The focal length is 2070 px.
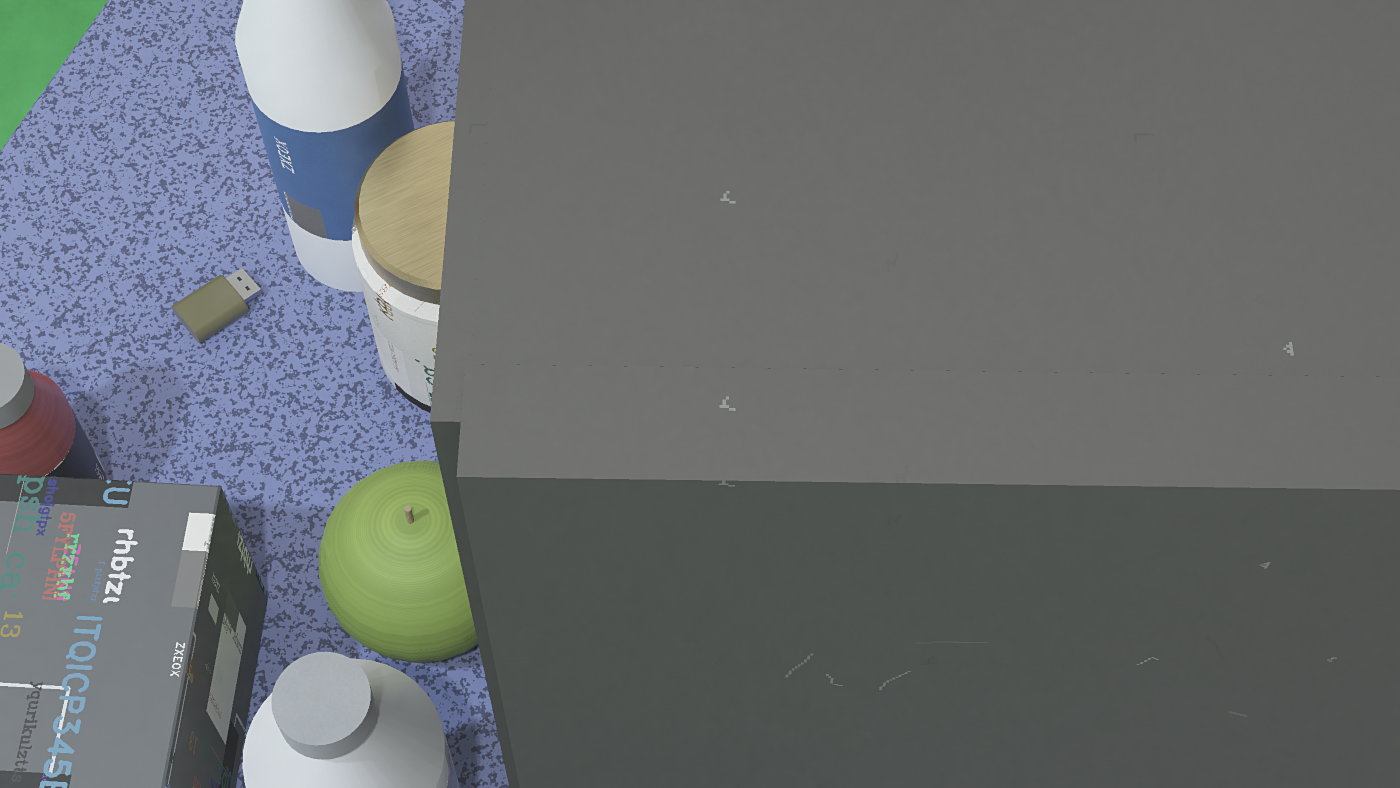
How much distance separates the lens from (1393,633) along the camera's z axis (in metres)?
0.262

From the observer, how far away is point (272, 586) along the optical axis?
2.695 ft

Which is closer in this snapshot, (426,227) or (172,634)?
(172,634)

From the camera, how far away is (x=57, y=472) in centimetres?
77.7

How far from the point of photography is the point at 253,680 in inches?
31.51

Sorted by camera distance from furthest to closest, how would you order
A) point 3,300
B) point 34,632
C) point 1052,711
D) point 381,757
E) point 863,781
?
point 3,300 > point 34,632 > point 381,757 > point 863,781 > point 1052,711

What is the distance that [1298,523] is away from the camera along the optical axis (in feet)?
0.769

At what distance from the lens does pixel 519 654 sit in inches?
10.68

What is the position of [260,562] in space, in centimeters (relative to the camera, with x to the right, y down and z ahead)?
(-17.6, 6.7, 82.6)

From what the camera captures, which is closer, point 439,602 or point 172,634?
point 172,634

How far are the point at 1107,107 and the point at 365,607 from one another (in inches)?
21.47

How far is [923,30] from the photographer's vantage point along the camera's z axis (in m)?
0.258

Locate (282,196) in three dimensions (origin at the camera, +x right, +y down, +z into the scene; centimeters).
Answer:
(-17.1, -8.1, 84.8)

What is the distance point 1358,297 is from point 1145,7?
0.047 m

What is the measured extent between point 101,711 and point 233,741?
0.293 ft

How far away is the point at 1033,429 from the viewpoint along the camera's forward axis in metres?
0.230

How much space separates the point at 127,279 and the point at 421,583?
23.3 cm

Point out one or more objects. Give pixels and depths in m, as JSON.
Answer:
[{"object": "bottle", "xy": [346, 730], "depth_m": 0.622}]
